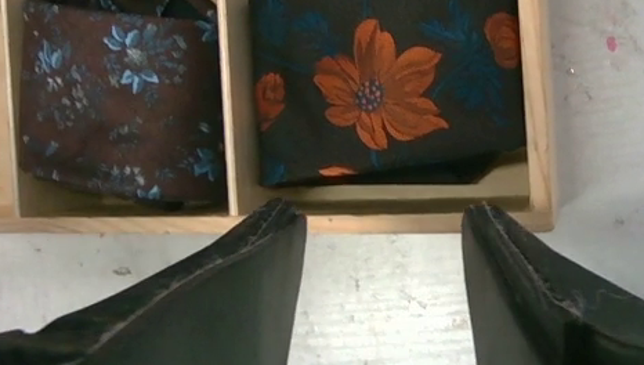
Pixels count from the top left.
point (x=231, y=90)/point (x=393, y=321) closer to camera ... Point (x=231, y=90)
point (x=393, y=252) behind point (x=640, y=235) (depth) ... 4.3 centimetres
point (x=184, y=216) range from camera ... 23.6 centimetres
